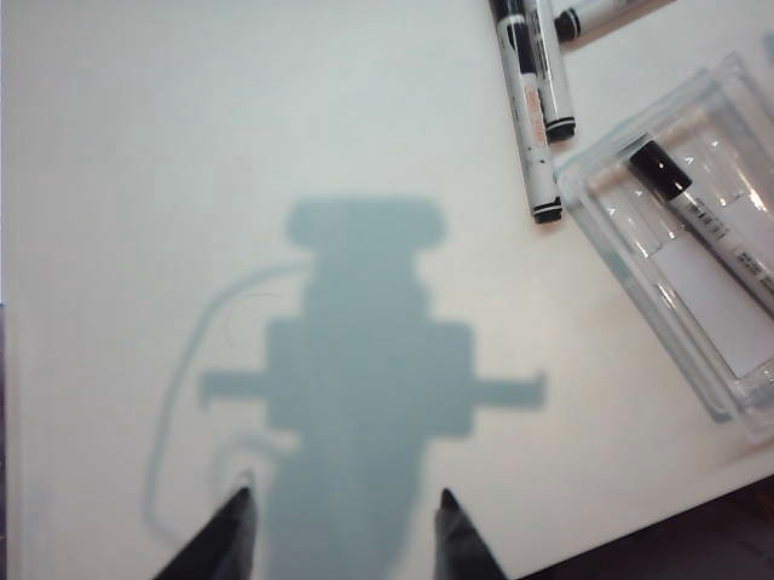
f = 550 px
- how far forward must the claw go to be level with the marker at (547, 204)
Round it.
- 22 cm.
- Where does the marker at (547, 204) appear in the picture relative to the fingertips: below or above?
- Above.
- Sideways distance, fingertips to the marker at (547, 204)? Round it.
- 9 cm to the right.
